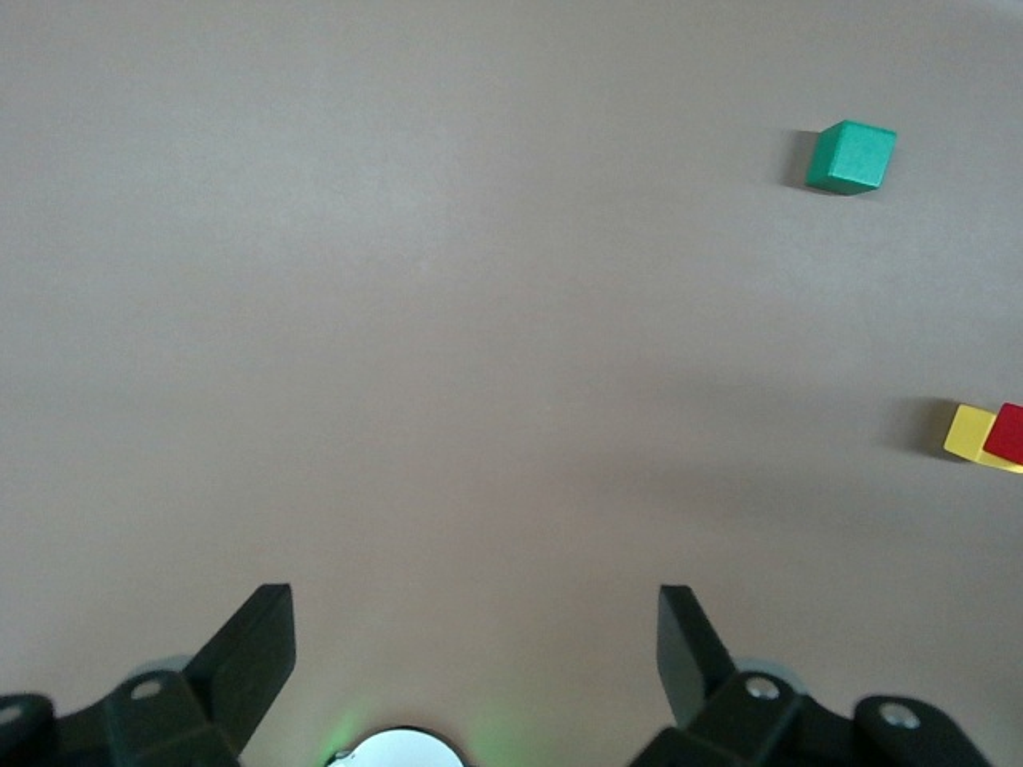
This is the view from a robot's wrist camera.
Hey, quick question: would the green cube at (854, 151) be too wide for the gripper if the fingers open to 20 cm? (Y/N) N
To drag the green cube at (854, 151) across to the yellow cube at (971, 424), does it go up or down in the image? down
